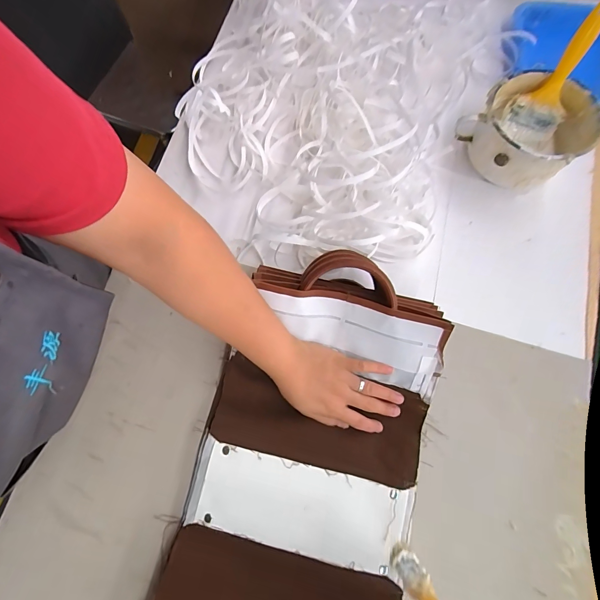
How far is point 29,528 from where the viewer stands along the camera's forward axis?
40.3cm

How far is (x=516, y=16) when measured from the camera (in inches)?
20.62

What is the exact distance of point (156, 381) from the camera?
1.469ft

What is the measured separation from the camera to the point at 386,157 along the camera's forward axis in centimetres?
47.2

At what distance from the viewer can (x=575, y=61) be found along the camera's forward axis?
1.337 ft

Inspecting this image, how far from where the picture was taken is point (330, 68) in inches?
19.22

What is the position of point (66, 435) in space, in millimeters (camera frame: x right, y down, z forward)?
(-289, 166, 423)

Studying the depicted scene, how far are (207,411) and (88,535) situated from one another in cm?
18.8

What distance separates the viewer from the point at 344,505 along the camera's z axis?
0.387m

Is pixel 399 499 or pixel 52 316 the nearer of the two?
pixel 52 316

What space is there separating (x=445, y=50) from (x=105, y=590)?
0.894 meters

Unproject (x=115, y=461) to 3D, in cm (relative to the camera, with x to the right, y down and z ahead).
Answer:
(-22.7, 19.7, 42.1)

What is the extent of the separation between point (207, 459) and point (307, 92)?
54.8cm

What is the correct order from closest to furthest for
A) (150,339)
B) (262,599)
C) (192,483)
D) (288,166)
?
(262,599) → (192,483) → (150,339) → (288,166)

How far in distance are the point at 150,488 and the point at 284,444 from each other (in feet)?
0.571

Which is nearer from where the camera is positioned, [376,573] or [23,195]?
[23,195]

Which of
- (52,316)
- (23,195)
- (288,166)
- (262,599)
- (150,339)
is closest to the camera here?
(23,195)

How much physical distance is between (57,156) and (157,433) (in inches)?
14.29

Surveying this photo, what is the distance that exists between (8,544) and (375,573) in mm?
415

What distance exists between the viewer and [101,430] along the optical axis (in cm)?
42.9

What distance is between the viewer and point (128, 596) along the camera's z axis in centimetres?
39.4

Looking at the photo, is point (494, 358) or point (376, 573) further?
point (494, 358)

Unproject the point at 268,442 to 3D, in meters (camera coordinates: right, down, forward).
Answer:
(-0.037, 0.165, 0.399)
